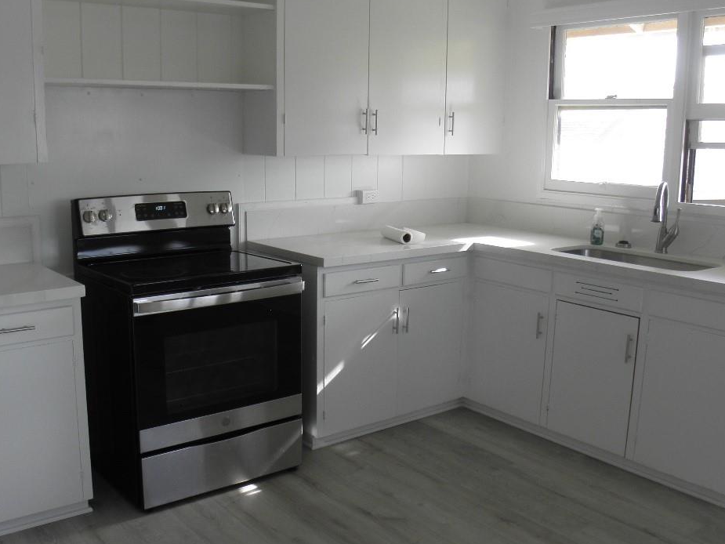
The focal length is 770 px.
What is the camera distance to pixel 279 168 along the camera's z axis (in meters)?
3.70

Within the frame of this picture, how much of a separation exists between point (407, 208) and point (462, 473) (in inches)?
62.4

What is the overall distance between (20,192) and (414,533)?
1.99 metres

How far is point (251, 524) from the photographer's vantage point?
2.78 meters

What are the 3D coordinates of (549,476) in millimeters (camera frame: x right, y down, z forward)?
(773, 850, 3267)

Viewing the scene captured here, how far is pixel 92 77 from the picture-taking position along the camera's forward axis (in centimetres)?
304

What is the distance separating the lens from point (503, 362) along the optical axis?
12.4 feet

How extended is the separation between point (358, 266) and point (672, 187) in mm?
1519

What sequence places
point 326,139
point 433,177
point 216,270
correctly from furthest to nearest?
point 433,177 → point 326,139 → point 216,270

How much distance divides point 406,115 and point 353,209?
0.56m

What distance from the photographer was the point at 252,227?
3629mm

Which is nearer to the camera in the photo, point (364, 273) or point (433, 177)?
point (364, 273)

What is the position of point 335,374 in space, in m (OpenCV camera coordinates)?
(-0.12, 0.45, 3.39)

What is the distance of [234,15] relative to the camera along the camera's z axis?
3412 millimetres

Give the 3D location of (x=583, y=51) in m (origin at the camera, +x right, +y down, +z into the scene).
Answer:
(1.13, -1.13, 4.00)

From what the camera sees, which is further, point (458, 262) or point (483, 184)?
point (483, 184)

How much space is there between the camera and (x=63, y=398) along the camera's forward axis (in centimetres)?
266

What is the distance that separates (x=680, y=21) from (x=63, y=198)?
281 cm

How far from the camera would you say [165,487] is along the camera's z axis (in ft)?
9.29

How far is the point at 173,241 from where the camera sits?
328cm

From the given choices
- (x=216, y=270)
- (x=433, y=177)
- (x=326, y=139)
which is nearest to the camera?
(x=216, y=270)

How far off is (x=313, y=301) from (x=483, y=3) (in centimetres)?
190

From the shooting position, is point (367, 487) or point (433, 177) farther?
point (433, 177)
